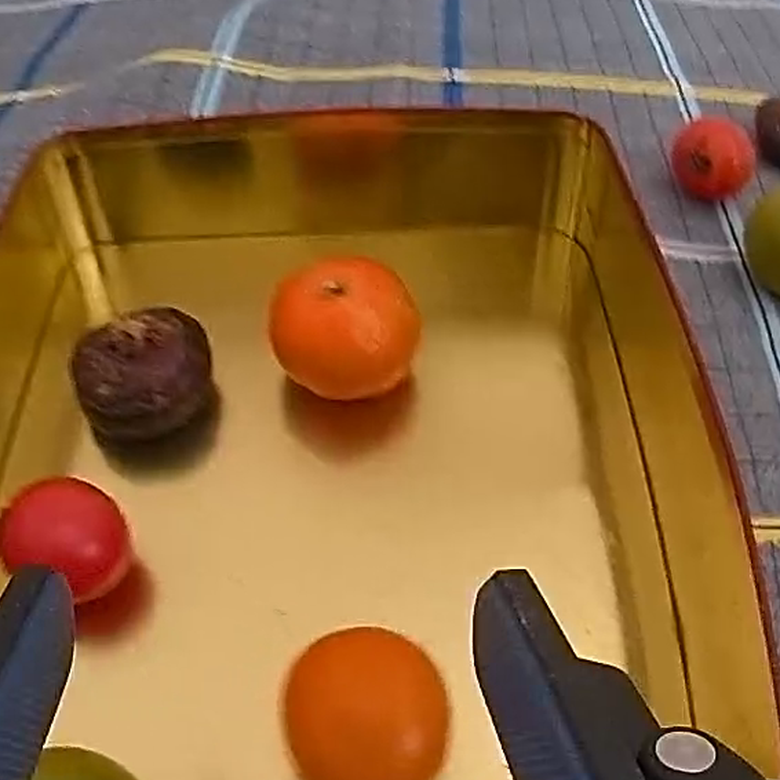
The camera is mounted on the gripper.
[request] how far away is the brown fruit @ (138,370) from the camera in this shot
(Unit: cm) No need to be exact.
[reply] about 22 cm
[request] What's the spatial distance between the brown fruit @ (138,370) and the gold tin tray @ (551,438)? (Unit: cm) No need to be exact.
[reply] about 11 cm
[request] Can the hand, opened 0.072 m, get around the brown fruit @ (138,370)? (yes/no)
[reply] yes
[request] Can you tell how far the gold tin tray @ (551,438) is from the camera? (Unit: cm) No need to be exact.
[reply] about 22 cm
